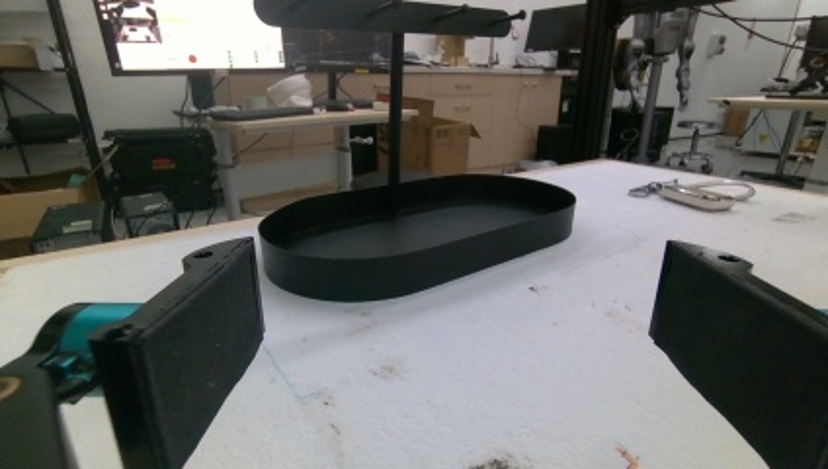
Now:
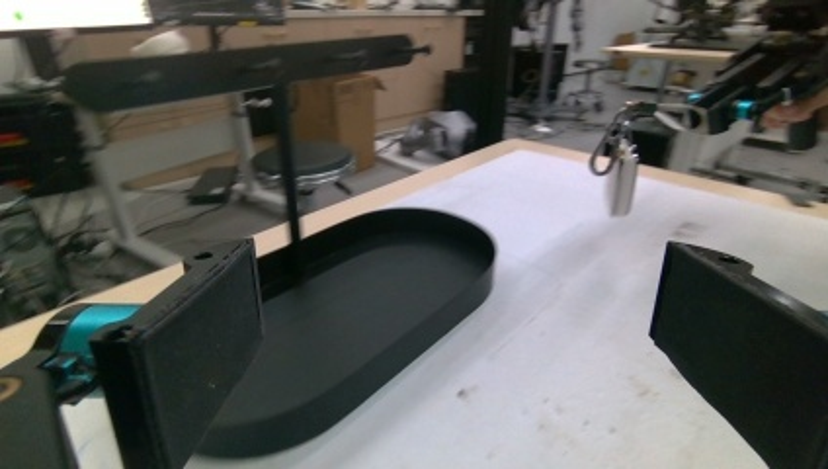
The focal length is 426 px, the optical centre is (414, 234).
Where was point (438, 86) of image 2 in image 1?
[531, 141]
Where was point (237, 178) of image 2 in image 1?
hidden
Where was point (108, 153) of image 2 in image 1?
[236, 172]
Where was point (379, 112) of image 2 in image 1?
[472, 159]
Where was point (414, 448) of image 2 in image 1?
[485, 312]
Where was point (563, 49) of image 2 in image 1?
[666, 112]
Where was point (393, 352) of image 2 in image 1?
[472, 246]
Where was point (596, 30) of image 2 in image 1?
[705, 92]
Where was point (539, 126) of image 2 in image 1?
hidden
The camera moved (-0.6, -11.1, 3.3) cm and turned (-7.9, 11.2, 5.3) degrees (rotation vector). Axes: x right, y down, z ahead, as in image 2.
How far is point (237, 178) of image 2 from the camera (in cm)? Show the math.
Match in image 1: hidden, so can't triangulate
Estimated depth ≈ 221.1 cm
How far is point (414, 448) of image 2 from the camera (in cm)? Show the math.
Match in image 1: (485, 312)
Lens distortion: small
Corrected for the turn = (485, 312) rotated by (7.9, -11.2, -5.3) degrees = (405, 249)
Disparity in y = 249 − 448 = -199 px
Pixels from centre = 249 − 234 = 15 px
Depth = (focal length × move down − pixels from centre × move ahead) ÷ disparity = (426 × (-11.1) − 15 × 3.3) ÷ (-199) = (-4728.6 − 49.5) ÷ (-199) = -4778.1 ÷ (-199) = 24.0 cm
